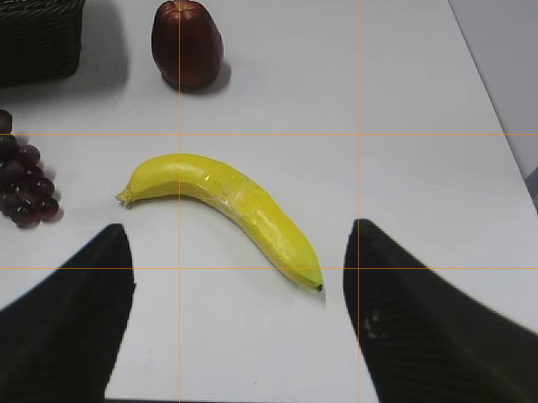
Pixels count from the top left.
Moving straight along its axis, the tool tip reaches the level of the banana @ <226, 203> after 21.9 cm.
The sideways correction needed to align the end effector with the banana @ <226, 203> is 0.8 cm left.
